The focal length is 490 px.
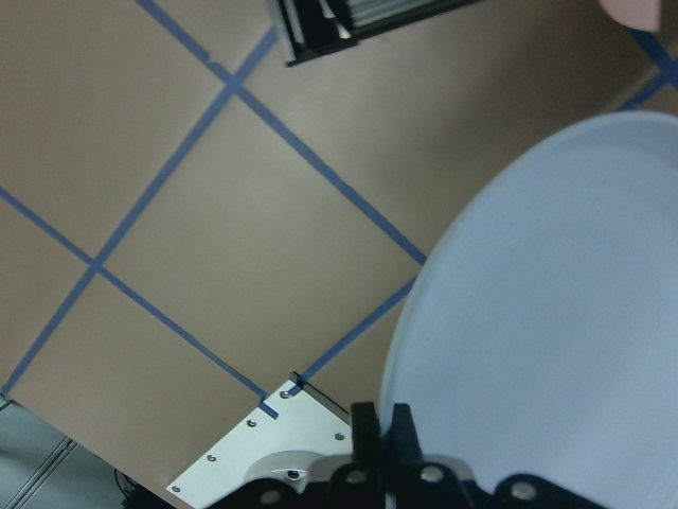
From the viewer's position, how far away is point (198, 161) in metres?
0.44

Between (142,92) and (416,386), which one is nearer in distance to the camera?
(416,386)

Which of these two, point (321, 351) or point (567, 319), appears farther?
point (321, 351)

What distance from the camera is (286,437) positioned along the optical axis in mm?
550

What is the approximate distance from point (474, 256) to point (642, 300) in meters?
0.09

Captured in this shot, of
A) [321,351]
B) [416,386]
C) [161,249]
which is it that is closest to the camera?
[416,386]

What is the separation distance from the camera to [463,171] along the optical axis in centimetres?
41.7

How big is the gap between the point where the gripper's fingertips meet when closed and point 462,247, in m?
0.07

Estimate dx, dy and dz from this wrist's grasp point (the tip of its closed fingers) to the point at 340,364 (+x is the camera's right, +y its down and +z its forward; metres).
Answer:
(-0.014, 0.056, 0.359)

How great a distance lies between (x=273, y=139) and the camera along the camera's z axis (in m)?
0.42

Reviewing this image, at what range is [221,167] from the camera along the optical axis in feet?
1.44

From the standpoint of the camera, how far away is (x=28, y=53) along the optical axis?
416 mm

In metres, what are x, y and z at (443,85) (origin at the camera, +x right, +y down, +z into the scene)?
(0.080, -0.136, 0.389)

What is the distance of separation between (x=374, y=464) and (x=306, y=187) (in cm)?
34.1

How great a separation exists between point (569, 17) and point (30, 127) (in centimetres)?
46.1

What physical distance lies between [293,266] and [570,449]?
12.07 inches

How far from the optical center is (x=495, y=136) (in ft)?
1.32

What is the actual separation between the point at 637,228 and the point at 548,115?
0.22 meters

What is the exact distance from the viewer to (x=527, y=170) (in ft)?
0.58

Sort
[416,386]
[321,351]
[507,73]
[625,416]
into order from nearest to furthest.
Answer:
[416,386] → [625,416] → [507,73] → [321,351]

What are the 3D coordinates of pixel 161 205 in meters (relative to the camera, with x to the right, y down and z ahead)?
(-0.170, -0.048, 0.462)

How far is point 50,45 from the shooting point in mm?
411

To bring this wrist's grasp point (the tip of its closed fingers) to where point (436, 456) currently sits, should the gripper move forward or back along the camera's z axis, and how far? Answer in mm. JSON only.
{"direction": "forward", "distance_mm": 37}

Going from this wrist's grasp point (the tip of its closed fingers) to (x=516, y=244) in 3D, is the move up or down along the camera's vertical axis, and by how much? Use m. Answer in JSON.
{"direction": "up", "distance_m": 0.062}

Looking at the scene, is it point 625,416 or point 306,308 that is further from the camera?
point 306,308

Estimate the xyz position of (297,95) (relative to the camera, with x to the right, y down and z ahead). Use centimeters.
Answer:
(-3.7, -13.2, 40.5)

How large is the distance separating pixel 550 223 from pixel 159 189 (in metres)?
0.37
